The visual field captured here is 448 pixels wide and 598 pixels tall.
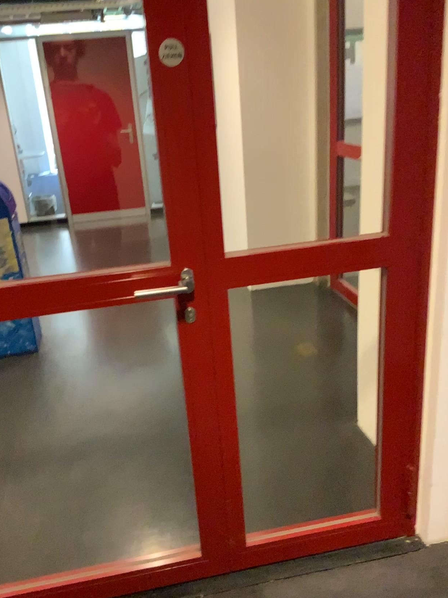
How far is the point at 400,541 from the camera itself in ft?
6.69

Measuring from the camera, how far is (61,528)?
2.20m

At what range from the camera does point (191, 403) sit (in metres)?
1.72

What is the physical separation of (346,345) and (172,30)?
2519 mm

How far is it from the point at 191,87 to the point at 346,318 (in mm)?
2744

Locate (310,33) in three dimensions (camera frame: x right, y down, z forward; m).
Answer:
(0.59, -1.79, 3.93)

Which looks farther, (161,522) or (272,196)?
(272,196)

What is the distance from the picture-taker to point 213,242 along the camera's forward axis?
5.17 ft

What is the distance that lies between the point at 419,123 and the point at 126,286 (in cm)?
90

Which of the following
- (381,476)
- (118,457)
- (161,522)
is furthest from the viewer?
(118,457)

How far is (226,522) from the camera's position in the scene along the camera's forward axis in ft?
6.21

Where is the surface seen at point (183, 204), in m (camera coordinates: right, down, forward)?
(-0.10, -0.24, 1.49)

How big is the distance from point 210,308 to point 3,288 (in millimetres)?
553

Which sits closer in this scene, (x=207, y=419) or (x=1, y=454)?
(x=207, y=419)

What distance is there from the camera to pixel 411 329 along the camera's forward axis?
177 cm

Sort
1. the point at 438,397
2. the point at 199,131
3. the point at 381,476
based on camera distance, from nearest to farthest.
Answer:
the point at 199,131 < the point at 438,397 < the point at 381,476

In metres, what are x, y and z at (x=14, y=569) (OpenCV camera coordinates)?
(-0.73, 0.94, 2.02)

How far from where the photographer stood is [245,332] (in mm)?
3797

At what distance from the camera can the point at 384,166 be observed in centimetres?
165

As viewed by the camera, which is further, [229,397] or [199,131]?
[229,397]

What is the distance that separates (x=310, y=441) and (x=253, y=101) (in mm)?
2512

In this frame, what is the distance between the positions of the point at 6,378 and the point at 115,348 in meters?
0.68

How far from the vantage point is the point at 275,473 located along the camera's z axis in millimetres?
2409
